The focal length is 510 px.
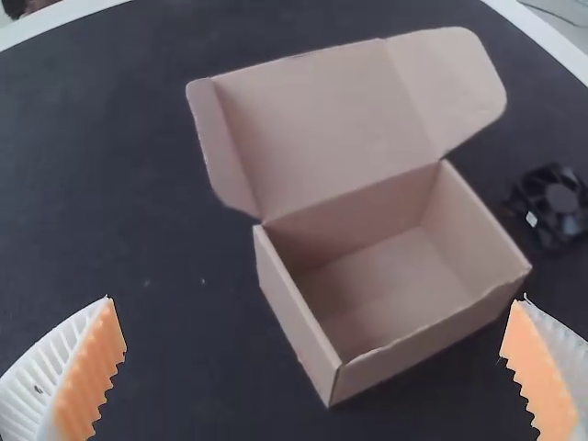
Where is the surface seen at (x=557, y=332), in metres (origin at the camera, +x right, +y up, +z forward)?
(0.058, -0.025, 0.108)

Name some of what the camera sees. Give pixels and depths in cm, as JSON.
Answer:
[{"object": "cooling fan", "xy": [550, 205], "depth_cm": 49.5}]

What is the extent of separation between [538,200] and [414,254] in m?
0.161

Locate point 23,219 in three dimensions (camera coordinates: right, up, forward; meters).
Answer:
(-0.323, 0.012, 0.470)

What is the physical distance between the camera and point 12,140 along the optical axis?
547 millimetres

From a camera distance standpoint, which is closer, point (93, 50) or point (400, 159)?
point (400, 159)

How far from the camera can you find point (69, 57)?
0.663m

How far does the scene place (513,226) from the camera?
0.499 meters

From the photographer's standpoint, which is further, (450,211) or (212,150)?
(450,211)

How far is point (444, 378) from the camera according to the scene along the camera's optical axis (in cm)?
39.4

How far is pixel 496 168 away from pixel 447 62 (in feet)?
0.649

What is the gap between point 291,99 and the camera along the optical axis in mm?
389

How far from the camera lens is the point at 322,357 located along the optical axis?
0.329 metres

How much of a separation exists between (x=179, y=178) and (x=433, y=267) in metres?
0.271

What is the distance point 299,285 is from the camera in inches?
17.25

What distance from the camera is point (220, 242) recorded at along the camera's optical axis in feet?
1.532

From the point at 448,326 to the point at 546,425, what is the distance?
0.875ft

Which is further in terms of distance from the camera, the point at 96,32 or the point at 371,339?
the point at 96,32
